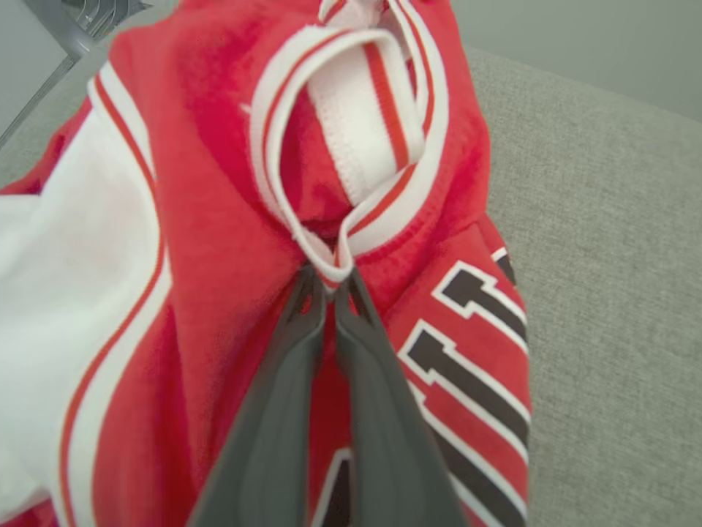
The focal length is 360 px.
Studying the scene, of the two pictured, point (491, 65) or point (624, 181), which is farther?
point (491, 65)

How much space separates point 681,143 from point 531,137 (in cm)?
6.4

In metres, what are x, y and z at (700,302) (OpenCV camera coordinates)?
(0.117, 0.013, 0.125)

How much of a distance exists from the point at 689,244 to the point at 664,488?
3.23 inches

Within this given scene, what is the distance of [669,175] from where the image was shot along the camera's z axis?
0.468ft

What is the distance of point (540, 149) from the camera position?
0.143 m

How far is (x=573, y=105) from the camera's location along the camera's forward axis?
6.02 inches

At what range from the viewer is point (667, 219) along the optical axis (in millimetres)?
136

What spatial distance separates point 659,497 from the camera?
0.348 ft

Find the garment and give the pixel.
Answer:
(202,220)

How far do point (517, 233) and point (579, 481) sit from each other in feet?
0.252

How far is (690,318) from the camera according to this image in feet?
0.404

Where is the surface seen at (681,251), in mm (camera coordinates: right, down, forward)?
(116, -4, 131)

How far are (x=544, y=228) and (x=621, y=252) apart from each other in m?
0.027

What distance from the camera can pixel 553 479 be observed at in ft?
0.347

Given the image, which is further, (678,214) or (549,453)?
(678,214)

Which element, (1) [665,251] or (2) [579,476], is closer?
(2) [579,476]

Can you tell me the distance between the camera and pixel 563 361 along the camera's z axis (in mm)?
116
